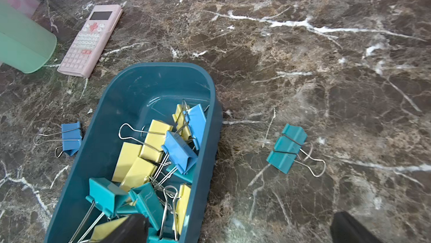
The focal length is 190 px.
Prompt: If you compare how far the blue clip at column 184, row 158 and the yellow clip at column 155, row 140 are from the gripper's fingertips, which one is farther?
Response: the yellow clip

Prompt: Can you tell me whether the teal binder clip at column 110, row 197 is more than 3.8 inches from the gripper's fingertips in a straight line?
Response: yes

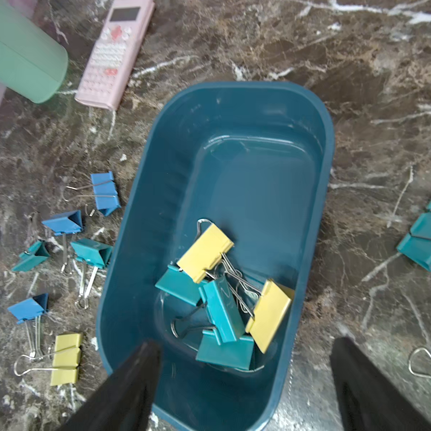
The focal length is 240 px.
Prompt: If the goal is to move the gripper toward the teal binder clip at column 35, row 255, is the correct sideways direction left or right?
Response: left

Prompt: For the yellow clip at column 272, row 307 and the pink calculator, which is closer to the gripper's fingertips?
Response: the yellow clip

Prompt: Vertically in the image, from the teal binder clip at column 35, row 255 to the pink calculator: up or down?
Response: up

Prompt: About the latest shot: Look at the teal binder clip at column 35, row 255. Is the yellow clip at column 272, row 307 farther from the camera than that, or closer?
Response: closer

